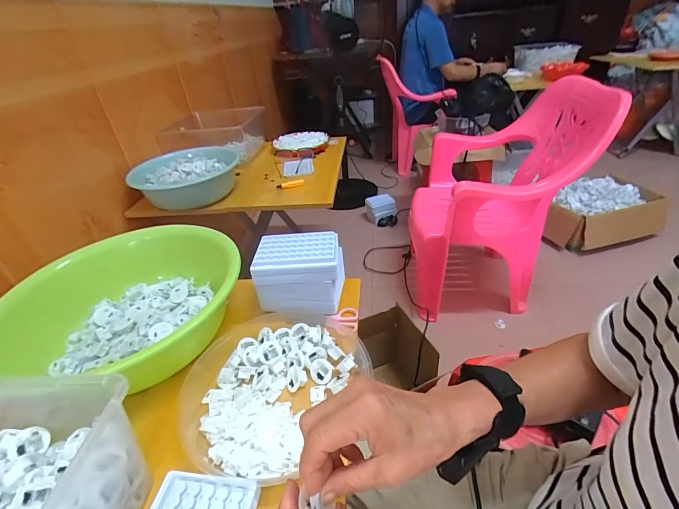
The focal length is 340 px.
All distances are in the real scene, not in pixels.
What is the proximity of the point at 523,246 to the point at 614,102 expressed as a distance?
45.1cm

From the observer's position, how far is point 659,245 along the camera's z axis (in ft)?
4.617

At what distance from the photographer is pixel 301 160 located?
45.39 inches

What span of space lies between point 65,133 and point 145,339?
533 millimetres

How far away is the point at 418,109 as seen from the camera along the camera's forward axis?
2122mm

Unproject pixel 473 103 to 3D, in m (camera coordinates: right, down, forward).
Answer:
(0.531, -0.595, 1.358)

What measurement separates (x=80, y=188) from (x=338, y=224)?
46.66 inches

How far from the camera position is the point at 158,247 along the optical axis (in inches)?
24.26

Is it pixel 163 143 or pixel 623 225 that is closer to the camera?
pixel 163 143

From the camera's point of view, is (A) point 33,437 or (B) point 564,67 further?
(B) point 564,67

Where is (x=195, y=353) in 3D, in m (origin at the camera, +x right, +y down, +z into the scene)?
(-0.255, 0.176, 0.610)

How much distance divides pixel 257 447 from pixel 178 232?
1.310 feet

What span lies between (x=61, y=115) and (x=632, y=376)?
0.983 meters

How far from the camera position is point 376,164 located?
243.9cm

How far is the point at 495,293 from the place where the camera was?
1.274 metres

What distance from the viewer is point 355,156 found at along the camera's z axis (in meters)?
2.386

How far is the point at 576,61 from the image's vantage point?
201.3 centimetres

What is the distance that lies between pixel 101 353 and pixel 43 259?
0.380 metres

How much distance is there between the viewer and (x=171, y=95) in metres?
1.051

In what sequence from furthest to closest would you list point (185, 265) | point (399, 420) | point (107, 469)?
point (185, 265)
point (107, 469)
point (399, 420)

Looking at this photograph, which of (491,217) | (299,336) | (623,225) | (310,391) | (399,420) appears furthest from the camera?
(623,225)

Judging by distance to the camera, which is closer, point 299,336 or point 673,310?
point 673,310

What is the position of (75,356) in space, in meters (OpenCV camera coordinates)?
(-0.391, 0.150, 0.509)
